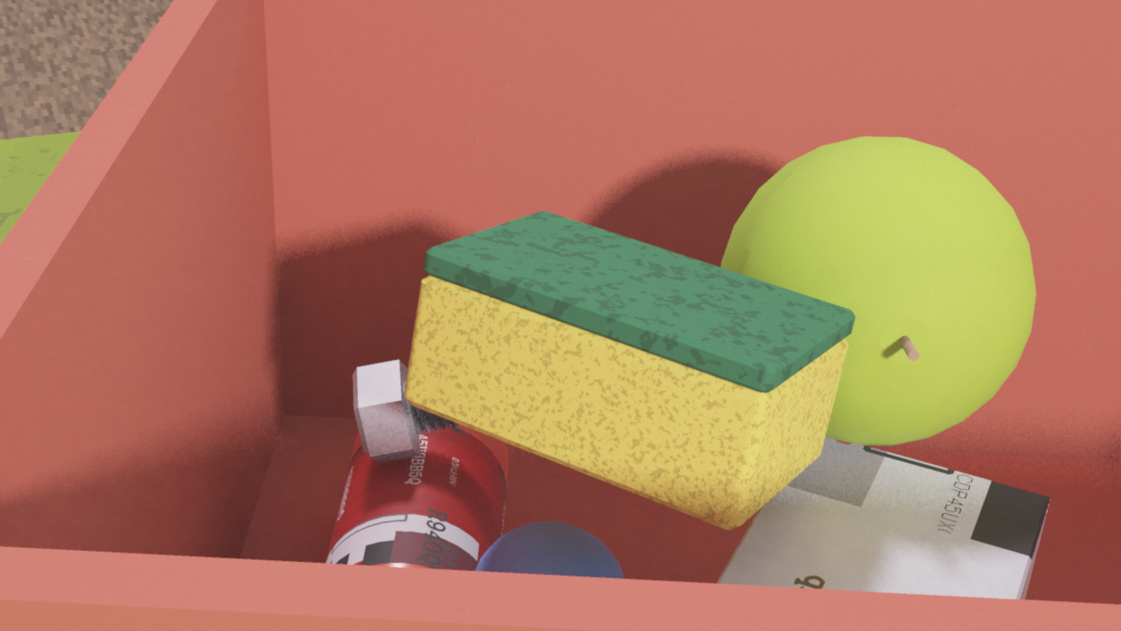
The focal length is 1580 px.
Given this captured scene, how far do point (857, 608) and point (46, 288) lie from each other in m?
0.155

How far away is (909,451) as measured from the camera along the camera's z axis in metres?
0.537

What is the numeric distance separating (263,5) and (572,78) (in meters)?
0.094

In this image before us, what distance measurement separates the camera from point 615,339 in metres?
0.335

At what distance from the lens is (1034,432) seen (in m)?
0.535

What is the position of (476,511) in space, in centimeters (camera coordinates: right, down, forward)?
(-2.3, 5.3, 43.2)

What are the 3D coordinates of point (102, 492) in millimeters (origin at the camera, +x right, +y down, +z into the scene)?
(-94, 36, 323)

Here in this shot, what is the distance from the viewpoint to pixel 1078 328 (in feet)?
1.687

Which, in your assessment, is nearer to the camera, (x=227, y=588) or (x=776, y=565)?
(x=227, y=588)

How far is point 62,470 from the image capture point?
0.296 m

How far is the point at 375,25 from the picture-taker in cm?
46.8

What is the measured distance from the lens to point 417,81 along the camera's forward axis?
18.76 inches

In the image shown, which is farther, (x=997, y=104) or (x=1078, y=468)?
(x=1078, y=468)

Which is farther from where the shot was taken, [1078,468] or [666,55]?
[1078,468]

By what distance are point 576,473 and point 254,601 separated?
0.314 m

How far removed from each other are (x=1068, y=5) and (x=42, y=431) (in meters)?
0.318

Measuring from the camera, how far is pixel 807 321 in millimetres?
353
